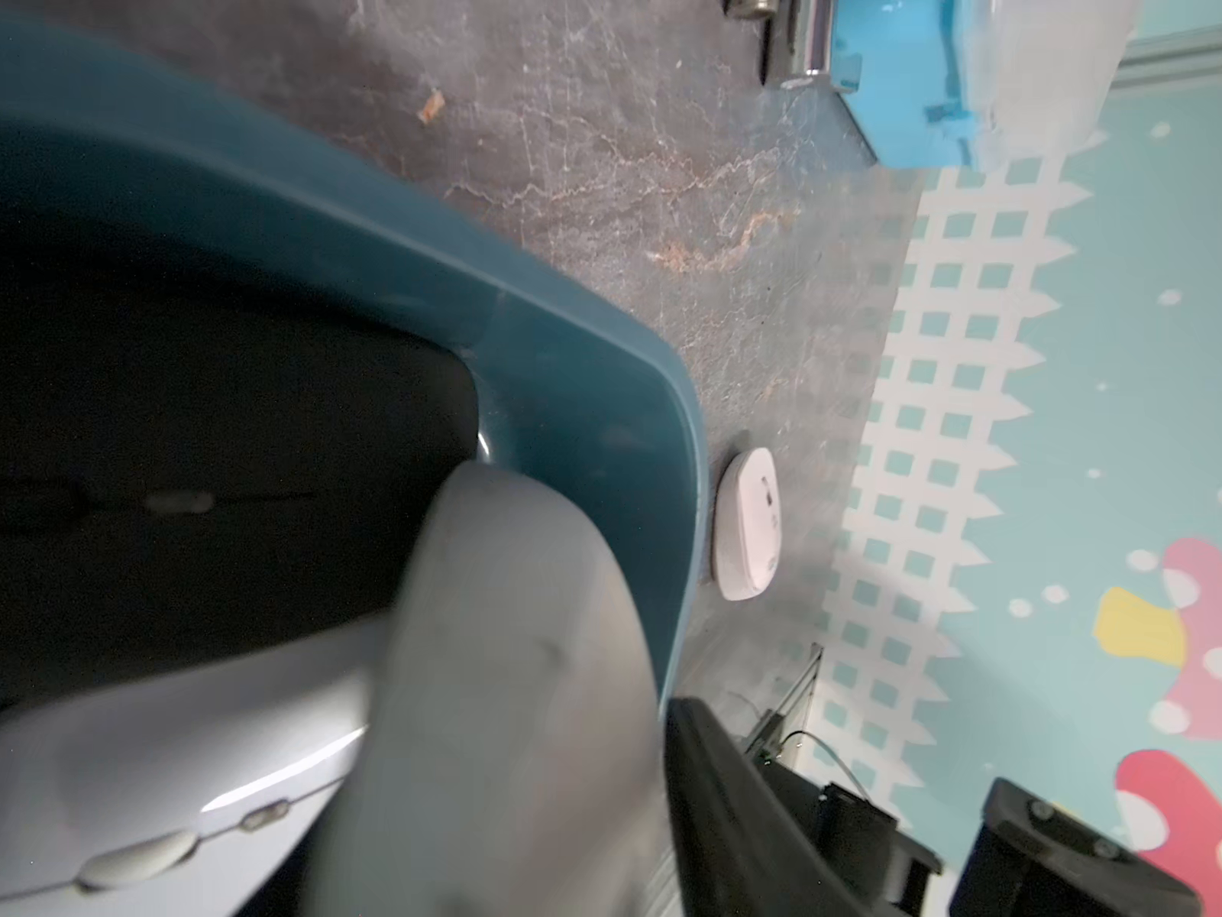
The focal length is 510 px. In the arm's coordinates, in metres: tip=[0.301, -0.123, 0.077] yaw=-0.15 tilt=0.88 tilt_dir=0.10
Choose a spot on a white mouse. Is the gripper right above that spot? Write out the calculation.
White mouse: at (749, 510)
Where the gripper would land: (541, 735)
Error right in the image ≈ 0.240 m
Error up in the image ≈ -0.046 m (measured parallel to the ground, though from here the point appears above the landing spot)
Image right, in the arm's axes = (cos(yaw), sin(yaw)) = (cos(-0.15), sin(-0.15)) = (0.989, -0.149)
Image up, in the arm's axes = (-sin(yaw), cos(yaw)) = (0.149, 0.989)
Move = error right · image right + error up · image up = 0.240 · (0.989, -0.149) + (-0.046) · (0.149, 0.989) = (0.231, -0.081) m
Target = tip + move = (0.301, -0.123) + (0.231, -0.081) = (0.532, -0.204) m
Distance to move = √(0.231² + (-0.081)²) = 0.245 m
Lined up (within 0.02 m)? 0.245 ≥ 0.02, so no
